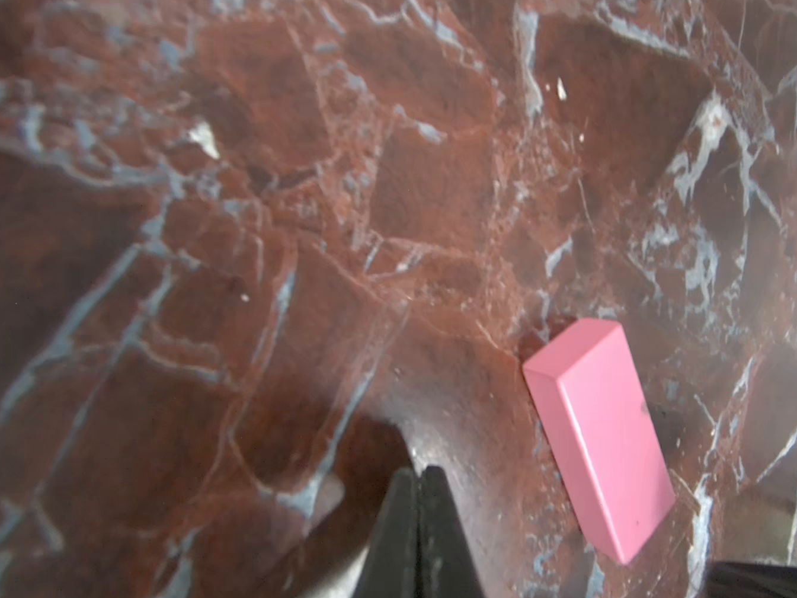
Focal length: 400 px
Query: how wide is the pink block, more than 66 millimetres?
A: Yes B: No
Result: B
